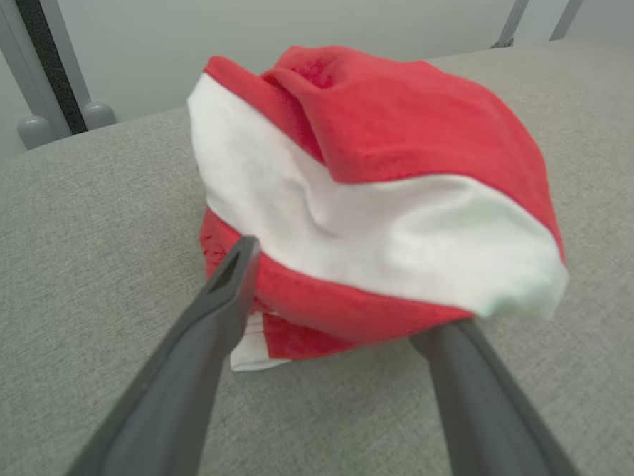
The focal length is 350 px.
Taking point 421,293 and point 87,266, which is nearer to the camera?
point 421,293

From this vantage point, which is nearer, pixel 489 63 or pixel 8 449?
pixel 8 449

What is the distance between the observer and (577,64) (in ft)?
1.406

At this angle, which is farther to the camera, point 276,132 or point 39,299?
point 39,299

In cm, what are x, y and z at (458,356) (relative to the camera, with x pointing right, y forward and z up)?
(2.8, 6.8, -2.3)

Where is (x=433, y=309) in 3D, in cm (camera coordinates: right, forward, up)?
(2.6, 7.6, -1.6)

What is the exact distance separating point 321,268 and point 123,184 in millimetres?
175

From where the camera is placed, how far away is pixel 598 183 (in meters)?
0.244

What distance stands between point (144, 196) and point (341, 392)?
6.20 inches

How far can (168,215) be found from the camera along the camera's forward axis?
0.197 meters

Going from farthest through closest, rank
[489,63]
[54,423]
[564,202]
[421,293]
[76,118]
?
[76,118] → [489,63] → [564,202] → [54,423] → [421,293]

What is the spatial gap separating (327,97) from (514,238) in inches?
2.41

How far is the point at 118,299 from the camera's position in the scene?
6.41 inches

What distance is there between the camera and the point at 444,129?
0.307 ft

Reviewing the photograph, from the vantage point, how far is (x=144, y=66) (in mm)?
495

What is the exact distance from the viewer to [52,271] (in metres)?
0.174

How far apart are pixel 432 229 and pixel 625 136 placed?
34.8 cm

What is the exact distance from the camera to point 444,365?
7.0cm

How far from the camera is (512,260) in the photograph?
0.270 feet

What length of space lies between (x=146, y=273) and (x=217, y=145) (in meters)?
0.092

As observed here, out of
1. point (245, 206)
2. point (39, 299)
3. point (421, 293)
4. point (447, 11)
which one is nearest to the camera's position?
point (421, 293)

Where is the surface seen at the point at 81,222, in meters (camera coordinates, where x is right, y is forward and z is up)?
(-0.131, 0.195, 0.009)

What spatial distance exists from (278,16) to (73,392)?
1.949 ft
